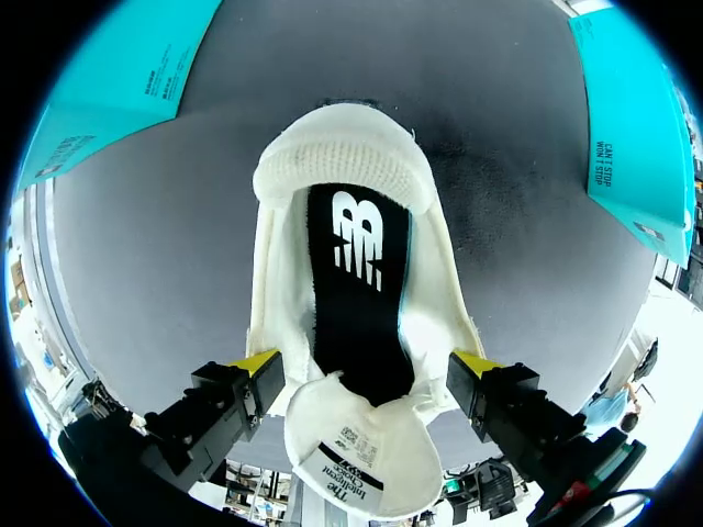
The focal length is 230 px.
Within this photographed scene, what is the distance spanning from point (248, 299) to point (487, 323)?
22.9cm

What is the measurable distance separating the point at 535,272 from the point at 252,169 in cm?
27.2

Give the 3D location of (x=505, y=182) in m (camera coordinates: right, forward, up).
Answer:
(0.115, 0.156, 0.072)

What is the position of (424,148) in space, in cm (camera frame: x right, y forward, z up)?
(4.1, 14.4, 8.7)

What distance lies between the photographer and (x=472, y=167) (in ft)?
0.495

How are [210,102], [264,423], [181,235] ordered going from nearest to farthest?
[210,102], [181,235], [264,423]

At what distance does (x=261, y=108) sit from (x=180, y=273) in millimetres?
163

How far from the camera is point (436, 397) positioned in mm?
116

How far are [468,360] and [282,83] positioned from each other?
20.6cm

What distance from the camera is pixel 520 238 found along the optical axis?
0.578ft

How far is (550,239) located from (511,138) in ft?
0.360

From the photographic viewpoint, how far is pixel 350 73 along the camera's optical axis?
11.9 cm

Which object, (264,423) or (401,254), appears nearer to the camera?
(401,254)

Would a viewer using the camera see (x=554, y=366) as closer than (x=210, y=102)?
No

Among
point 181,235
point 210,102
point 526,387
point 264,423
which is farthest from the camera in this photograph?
point 264,423

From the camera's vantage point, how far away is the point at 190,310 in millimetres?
182

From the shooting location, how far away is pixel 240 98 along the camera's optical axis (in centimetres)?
11.7

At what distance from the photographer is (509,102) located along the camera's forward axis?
12.8 centimetres

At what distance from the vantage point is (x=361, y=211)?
122 millimetres

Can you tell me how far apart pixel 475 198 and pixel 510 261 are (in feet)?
0.236

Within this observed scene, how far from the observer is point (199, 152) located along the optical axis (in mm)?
129

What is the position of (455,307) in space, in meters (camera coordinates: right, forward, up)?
(0.041, 0.101, -0.017)

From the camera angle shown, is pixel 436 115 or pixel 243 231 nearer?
pixel 436 115
